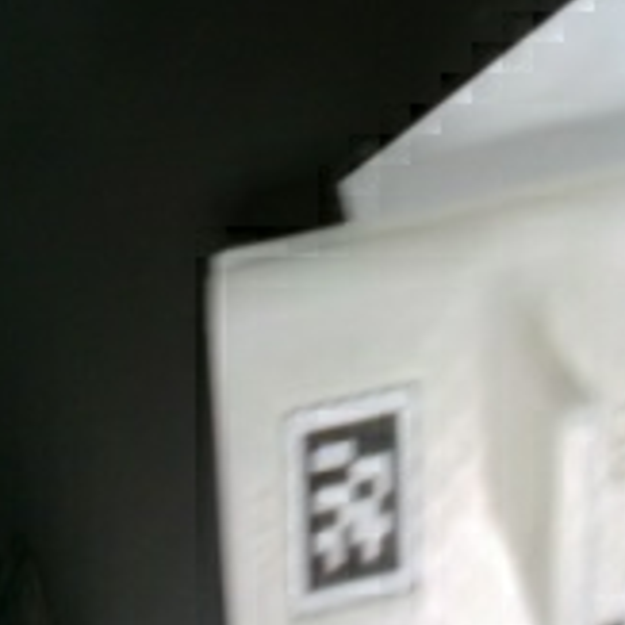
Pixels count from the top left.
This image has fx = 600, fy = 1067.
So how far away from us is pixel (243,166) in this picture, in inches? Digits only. 5
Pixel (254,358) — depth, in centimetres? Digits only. 12
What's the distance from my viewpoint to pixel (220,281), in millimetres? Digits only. 114
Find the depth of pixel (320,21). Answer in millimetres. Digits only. 120
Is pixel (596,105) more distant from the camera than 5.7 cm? yep
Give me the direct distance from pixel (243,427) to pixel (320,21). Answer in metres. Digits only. 0.05
